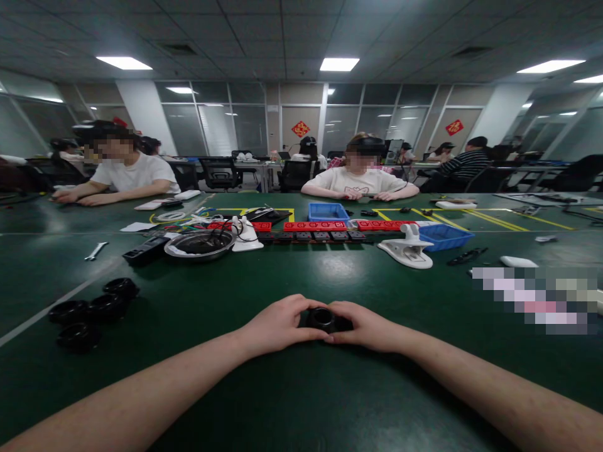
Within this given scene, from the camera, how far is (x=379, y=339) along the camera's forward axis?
250 millimetres

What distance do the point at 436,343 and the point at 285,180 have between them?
2396 mm

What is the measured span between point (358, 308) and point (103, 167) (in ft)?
5.330

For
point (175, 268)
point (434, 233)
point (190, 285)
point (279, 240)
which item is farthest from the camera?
point (434, 233)

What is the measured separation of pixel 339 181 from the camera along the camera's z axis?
4.085 ft

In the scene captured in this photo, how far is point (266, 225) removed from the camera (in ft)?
1.993

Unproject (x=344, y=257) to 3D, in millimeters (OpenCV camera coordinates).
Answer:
(110, 109, 515)

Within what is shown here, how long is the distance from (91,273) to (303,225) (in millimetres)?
536

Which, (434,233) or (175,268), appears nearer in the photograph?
(175,268)

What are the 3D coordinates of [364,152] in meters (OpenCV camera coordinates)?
(0.350, -0.546, 1.130)

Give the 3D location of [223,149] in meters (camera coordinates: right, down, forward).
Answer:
(-2.565, -3.332, 6.341)

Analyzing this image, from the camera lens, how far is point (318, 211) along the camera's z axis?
0.802m

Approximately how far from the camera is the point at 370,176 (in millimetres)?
1268

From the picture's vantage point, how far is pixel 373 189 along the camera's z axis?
1.253m

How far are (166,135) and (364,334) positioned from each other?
6.330 m

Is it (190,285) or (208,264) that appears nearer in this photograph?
(190,285)

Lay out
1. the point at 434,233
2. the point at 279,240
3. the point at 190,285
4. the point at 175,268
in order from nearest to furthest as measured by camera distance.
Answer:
the point at 190,285
the point at 175,268
the point at 279,240
the point at 434,233

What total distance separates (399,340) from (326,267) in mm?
240

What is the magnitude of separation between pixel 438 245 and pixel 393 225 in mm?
138

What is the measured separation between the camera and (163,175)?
116.6 centimetres

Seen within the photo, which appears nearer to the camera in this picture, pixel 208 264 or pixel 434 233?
pixel 208 264

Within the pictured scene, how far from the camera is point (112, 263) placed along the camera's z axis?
0.458m

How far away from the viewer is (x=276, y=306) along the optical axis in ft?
0.880
